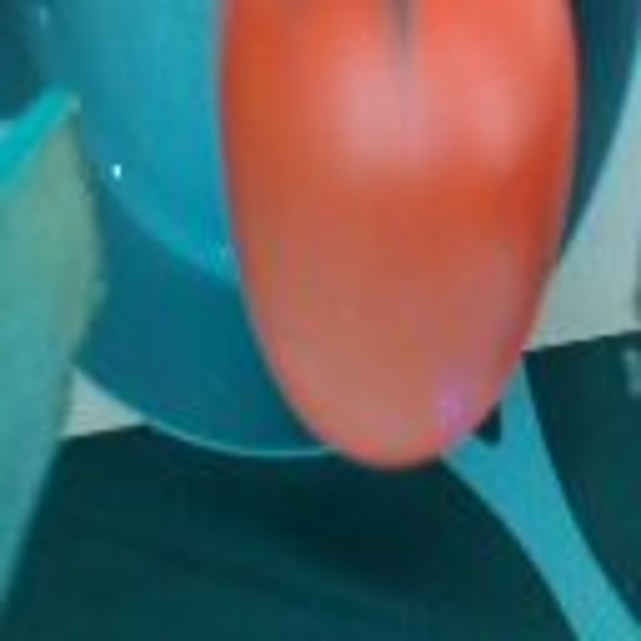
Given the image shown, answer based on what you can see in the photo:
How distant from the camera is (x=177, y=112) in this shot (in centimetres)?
15.1

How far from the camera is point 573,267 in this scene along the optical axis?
155 millimetres

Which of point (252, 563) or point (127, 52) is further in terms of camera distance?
point (252, 563)

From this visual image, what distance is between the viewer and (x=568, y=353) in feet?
0.640

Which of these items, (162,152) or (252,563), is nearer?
(162,152)

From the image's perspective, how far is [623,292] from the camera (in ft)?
0.518

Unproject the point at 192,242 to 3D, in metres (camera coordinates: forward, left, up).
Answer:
(0.158, 0.033, 0.016)

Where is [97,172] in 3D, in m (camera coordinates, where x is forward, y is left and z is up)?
(0.152, 0.055, 0.028)

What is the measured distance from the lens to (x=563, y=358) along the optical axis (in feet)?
0.642

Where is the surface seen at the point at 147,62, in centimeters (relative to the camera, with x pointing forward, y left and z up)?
(14.8, 4.1, 4.8)

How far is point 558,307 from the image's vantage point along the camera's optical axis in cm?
15.9

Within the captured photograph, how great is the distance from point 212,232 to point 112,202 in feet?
0.082

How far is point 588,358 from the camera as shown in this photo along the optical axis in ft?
0.644

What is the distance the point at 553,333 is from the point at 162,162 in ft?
0.349

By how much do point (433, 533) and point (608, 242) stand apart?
103 millimetres

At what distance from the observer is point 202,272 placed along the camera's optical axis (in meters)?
0.157

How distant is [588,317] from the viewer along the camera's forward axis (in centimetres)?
16.1

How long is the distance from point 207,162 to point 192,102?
1.1 cm

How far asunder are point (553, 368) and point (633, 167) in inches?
2.50

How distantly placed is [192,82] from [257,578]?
0.442 ft
